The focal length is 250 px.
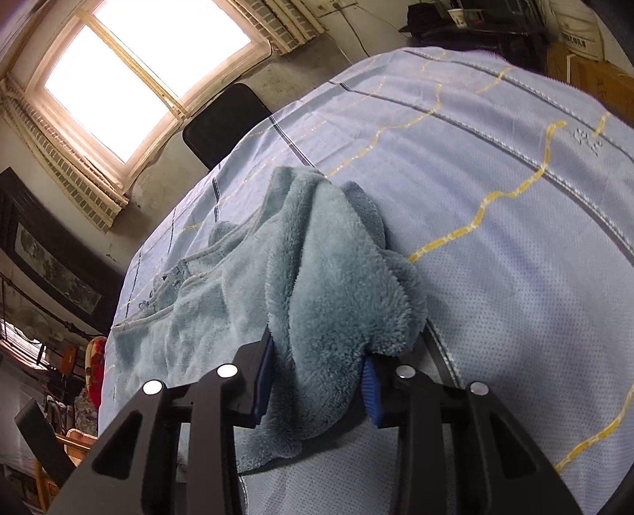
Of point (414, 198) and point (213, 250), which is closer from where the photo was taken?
point (414, 198)

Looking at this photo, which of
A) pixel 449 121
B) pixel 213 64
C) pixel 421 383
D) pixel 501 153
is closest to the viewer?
pixel 421 383

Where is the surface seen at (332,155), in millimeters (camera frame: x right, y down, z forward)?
(18, -119, 279)

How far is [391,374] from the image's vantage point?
79 mm

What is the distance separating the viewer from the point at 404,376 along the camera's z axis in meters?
0.075

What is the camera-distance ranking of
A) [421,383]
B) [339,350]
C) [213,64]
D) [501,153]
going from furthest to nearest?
1. [213,64]
2. [501,153]
3. [339,350]
4. [421,383]

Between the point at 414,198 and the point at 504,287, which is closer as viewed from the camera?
the point at 504,287

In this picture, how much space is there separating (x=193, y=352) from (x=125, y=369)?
16.1 centimetres

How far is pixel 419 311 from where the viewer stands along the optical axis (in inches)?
4.02

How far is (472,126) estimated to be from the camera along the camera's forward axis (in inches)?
7.02

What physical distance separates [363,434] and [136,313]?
10.90 inches

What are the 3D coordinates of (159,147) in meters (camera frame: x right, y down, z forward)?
(-0.805, -0.570, 1.014)

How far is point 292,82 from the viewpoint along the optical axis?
1015 mm

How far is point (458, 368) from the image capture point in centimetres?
10.1

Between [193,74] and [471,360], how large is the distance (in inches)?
55.05

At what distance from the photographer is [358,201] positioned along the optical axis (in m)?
0.166

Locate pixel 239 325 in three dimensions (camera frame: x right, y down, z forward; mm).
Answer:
(-47, 41, 143)

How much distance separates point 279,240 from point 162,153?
1.312 metres

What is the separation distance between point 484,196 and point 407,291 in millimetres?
101

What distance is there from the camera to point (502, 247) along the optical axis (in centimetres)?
11.7

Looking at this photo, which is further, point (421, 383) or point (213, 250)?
point (213, 250)

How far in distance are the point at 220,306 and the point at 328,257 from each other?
0.339ft

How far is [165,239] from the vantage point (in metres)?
0.476
